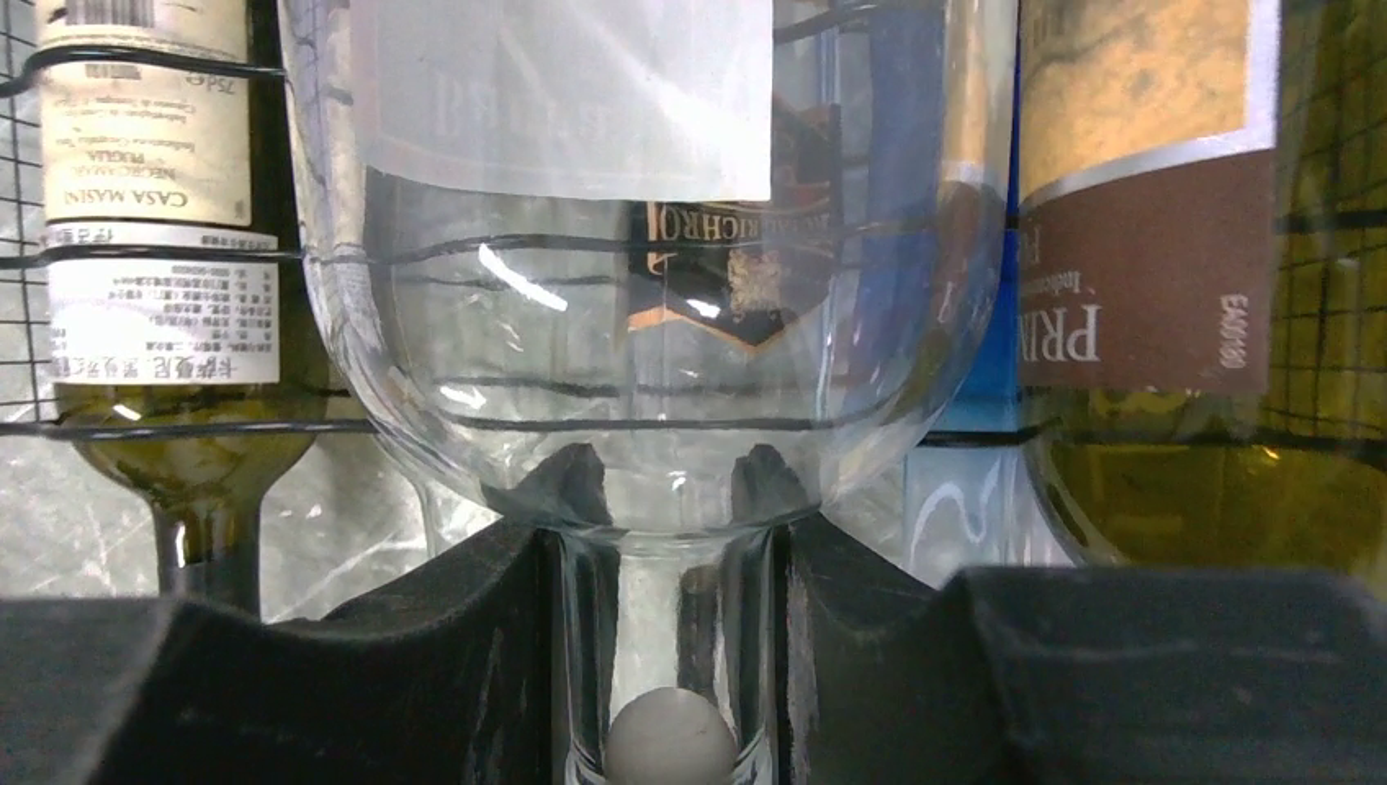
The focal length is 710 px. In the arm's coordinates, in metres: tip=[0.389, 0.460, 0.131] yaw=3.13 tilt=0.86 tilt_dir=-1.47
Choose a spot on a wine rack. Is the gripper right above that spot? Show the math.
Wine rack: at (26, 388)
Spot straight below the gripper: (678, 478)
Gap right in the picture ~ -0.304 m
Gap up in the picture ~ 0.017 m
Picture right, in the arm's axes = (cos(yaw), sin(yaw)) = (cos(3.13), sin(3.13)) = (-1.000, 0.012)
Picture up, in the arm's axes = (-sin(yaw), cos(yaw)) = (-0.012, -1.000)
Move = gap right * picture right + gap up * picture up = -0.304 * (-1.000, 0.012) + 0.017 * (-0.012, -1.000) = (0.304, -0.021) m
New position = tip + move = (0.389, 0.460) + (0.304, -0.021) = (0.693, 0.439) m
Length of the move = sqrt(0.304**2 + (-0.021)**2) = 0.305 m
Lined up (within 0.02 m)? 0.305 >= 0.02, so no
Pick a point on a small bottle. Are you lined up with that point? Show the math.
Small bottle: at (185, 334)
Spot straight below the gripper: (678, 478)
Gap right in the picture ~ -0.151 m
Gap up in the picture ~ 0.034 m
Picture right, in the arm's axes = (cos(yaw), sin(yaw)) = (cos(3.13), sin(3.13)) = (-1.000, 0.012)
Picture up, in the arm's axes = (-sin(yaw), cos(yaw)) = (-0.012, -1.000)
Move = gap right * picture right + gap up * picture up = -0.151 * (-1.000, 0.012) + 0.034 * (-0.012, -1.000) = (0.151, -0.036) m
New position = tip + move = (0.389, 0.460) + (0.151, -0.036) = (0.540, 0.424) m
Length of the move = sqrt(0.151**2 + (-0.036)**2) = 0.155 m
Lined up (within 0.02 m)? 0.155 >= 0.02, so no
